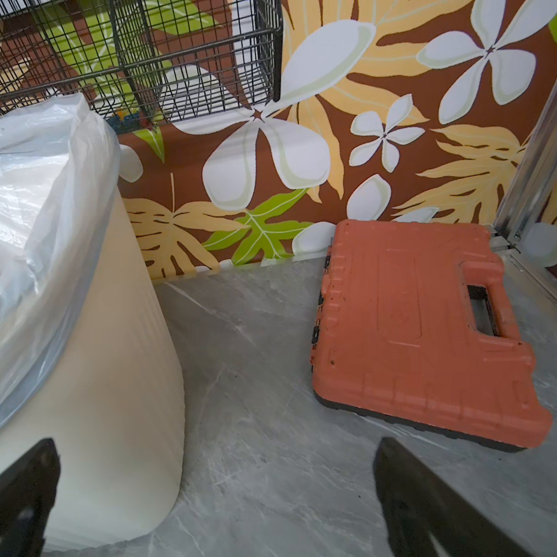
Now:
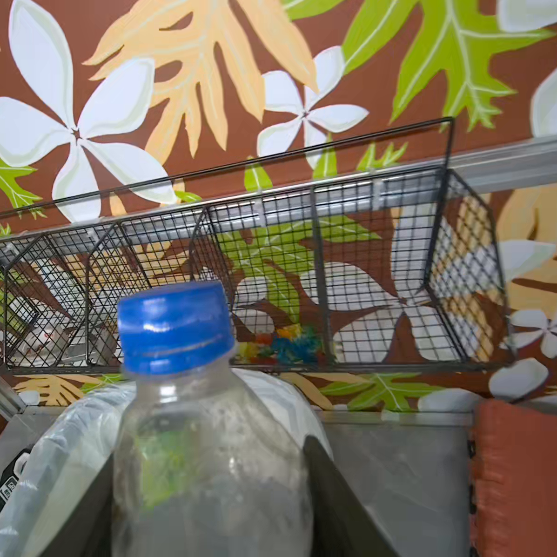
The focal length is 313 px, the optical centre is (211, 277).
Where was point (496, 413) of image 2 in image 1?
[346, 228]
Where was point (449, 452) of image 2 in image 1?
[313, 275]
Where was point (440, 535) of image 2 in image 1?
[296, 333]
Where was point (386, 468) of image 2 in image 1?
[258, 297]
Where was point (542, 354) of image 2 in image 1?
[384, 168]
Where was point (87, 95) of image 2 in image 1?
out of view
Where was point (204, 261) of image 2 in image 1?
[46, 75]
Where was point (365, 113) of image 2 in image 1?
out of view
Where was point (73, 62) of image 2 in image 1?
out of view
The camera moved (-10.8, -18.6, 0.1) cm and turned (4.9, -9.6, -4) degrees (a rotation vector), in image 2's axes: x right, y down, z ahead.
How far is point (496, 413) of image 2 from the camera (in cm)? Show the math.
Match in image 1: (346, 228)
Lens distortion: small, but non-square pixels can throw off triangulation
Estimated depth ~ 42.5 cm
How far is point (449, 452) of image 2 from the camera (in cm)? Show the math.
Match in image 1: (313, 275)
Lens distortion: small, but non-square pixels can throw off triangulation
Estimated depth ~ 45.8 cm
